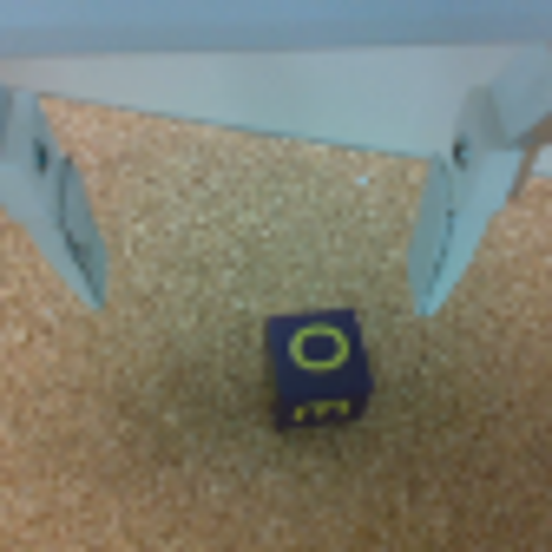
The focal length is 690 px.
How far from the camera would you say pixel column 187, row 489 is in cm? Just the number. 26.3
how far is pixel column 318, row 463 from pixel column 193, row 522 in real life
I need it in cm. Just the number. 5.2
which is nearer, pixel column 16, row 463 or pixel column 88, row 128 pixel column 16, row 463
In terms of depth, which comes first from the camera: pixel column 108, row 154 or pixel column 187, row 358? pixel column 187, row 358
Find the distance between pixel column 318, row 463 and the camera. I need it in cm. Just the number. 27.1
How far off is pixel column 88, row 128 from pixel column 187, row 358 in cm? Just the number. 14.3
please estimate depth for pixel column 193, row 522
I need it in cm. Just the number. 25.7
